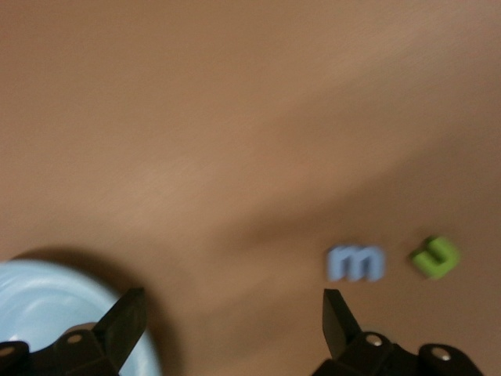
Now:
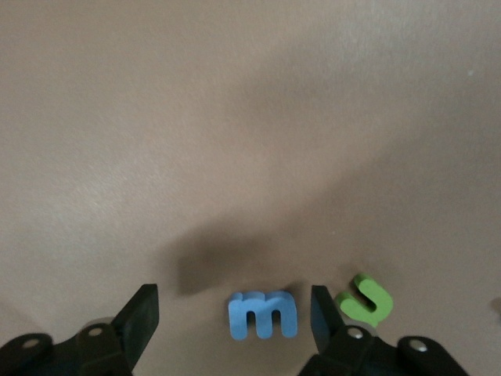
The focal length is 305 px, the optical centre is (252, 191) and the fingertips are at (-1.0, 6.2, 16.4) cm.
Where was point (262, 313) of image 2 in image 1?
[354, 261]
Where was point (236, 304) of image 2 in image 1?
[334, 253]
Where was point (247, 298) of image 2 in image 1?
[343, 249]
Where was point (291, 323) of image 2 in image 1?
[378, 269]
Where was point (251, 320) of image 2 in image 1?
[345, 266]
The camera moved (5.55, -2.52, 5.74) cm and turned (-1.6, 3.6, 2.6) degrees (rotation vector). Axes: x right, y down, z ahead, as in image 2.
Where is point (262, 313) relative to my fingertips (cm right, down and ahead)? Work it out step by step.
In image 1: (354, 261)
Lens distortion: small
With the camera's turn undone = (354, 261) rotated by (1.6, -3.6, -2.6) degrees = (335, 247)
Parallax in x = 335 - 262 = 73 px
Pixels from centre = 335 - 252 = 83 px
Depth = (focal length × move right - pixels from centre × move ahead) / parallax = (305 × 5.55 - 83 × 5.74) / 73 = (1692.75 - 476.42) / 73 = 1216.33 / 73 = 16.7 cm
Right of the camera = (x - centre x) × depth / focal length = (262 - 252) × 16.7 / 305 = 0.5 cm
Down from the camera = (y - centre y) × depth / focal length = (313 - 191) × 16.7 / 305 = 6.7 cm
From the fingertips = (right, down, depth) - fingertips = (0.5, 6.7, 16.7) - (-1.0, 6.2, 16.4) = (1.5, 0.5, 0.3) cm
Between the fingers? yes
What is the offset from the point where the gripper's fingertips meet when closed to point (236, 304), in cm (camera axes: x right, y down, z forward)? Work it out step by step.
In image 1: (334, 253)
Lens distortion: small
With the camera's turn undone = (334, 253) rotated by (1.6, -3.6, -2.6) degrees = (316, 240)
Parallax in x = 316 - 236 = 80 px
Pixels from centre = 316 - 252 = 64 px
Depth = (focal length × move right - pixels from centre × move ahead) / parallax = (305 × 5.55 - 64 × 5.74) / 80 = (1692.75 - 367.36) / 80 = 1325.39 / 80 = 16.6 cm
Right of the camera = (x - centre x) × depth / focal length = (236 - 252) × 16.6 / 305 = -0.9 cm
Down from the camera = (y - centre y) × depth / focal length = (304 - 191) × 16.6 / 305 = 6.2 cm
From the fingertips = (right, down, depth) - fingertips = (-0.9, 6.2, 16.6) - (-1.0, 6.2, 16.4) = (0.1, 0.0, 0.2) cm
Between the fingers? yes
